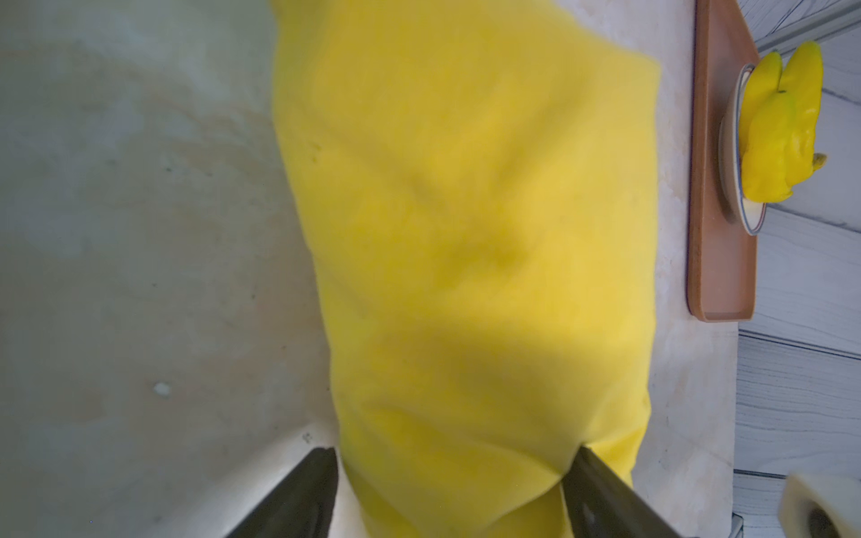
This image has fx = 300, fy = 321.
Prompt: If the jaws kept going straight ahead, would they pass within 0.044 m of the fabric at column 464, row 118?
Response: No

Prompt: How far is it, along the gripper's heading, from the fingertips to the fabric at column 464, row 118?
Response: 0.7 cm

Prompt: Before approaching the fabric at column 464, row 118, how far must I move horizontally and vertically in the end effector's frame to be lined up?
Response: Right by 0.6 cm; up by 8.7 cm

